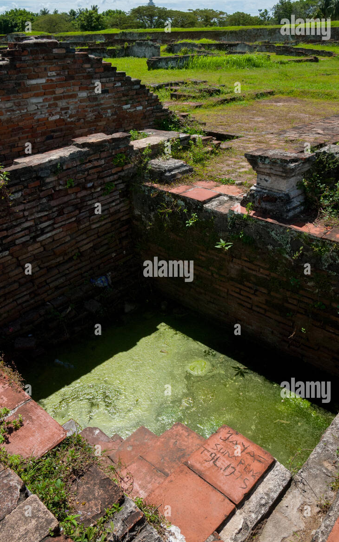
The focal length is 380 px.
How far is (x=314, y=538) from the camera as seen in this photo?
80.1 inches

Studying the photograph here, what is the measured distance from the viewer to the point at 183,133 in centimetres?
715

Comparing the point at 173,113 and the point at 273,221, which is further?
the point at 173,113

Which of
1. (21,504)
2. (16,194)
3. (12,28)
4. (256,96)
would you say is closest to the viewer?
(21,504)

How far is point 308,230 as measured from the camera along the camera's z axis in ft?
12.7

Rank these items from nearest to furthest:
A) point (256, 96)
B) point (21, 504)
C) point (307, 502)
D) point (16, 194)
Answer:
point (21, 504)
point (307, 502)
point (16, 194)
point (256, 96)

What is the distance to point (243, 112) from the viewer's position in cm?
947

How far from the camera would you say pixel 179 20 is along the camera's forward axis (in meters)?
48.7

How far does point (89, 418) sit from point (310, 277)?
2.80 m

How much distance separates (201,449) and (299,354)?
2.11m

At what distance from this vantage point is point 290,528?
242cm

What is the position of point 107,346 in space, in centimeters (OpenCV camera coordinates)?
(-83, 101, 501)

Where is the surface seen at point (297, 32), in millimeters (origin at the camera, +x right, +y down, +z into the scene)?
(9132, -16991, 28160)

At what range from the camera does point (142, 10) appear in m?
54.1

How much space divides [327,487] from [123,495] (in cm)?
136

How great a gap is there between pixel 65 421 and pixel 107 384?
638 mm

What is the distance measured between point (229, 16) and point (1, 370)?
58433 mm

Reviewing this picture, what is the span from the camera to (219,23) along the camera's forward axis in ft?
163

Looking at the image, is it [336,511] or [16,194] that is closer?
[336,511]

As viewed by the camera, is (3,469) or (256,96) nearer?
(3,469)

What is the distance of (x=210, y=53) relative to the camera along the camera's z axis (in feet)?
63.6

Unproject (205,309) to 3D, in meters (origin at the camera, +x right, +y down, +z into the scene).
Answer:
(0.50, 0.55, 5.32)

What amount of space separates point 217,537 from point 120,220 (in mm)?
4342
